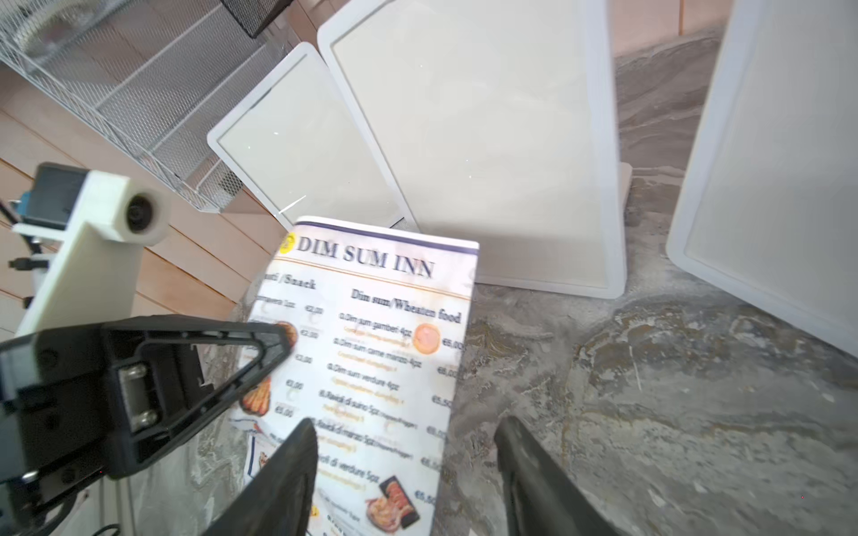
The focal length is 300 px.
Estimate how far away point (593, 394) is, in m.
0.19
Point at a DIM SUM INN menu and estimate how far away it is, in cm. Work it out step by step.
Pixel: (364, 291)
Opposite edges: (278, 368), (452, 399)
Apparent span = √((452 − 278)² + (399 − 368)²) = 177 px
Real span ≈ 8.9 cm
Depth = focal length × real span ÷ apparent span = 300 × 8.9 ÷ 177 = 15.1 cm
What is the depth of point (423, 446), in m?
0.14
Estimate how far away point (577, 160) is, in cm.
18.1
